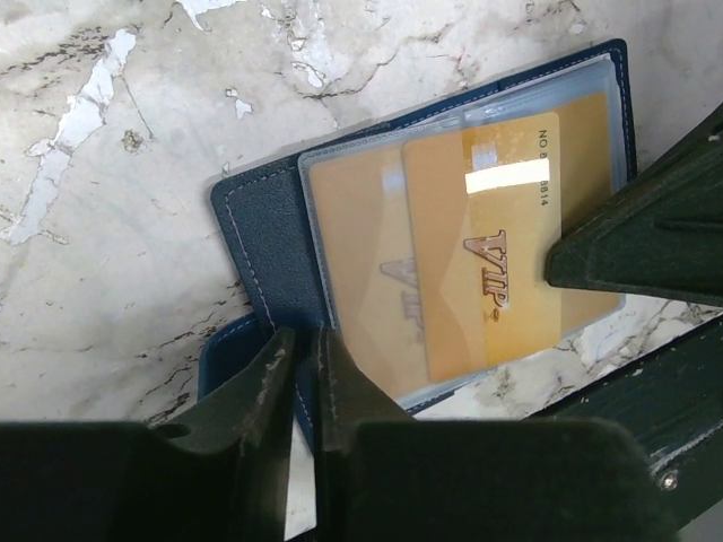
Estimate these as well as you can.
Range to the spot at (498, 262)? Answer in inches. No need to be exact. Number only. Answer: 7
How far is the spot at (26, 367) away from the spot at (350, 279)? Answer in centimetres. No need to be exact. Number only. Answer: 9
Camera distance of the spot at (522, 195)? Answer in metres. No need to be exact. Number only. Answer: 0.17
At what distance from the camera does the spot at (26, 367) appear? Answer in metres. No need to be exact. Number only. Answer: 0.12
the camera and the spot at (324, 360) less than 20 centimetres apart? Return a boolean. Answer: true
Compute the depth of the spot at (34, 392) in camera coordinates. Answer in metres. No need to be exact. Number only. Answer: 0.13
